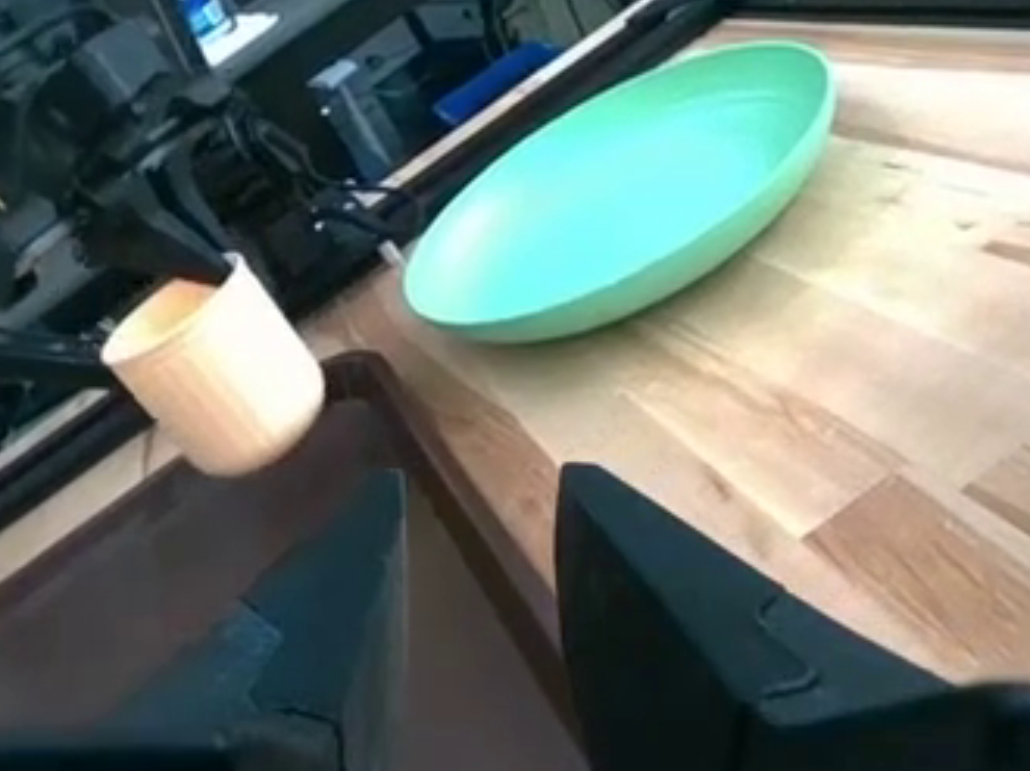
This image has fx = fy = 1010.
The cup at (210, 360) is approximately 4.4 inches in width.
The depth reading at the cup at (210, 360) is 18.9 inches.
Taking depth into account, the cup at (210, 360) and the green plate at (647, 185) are 11.2 inches apart.
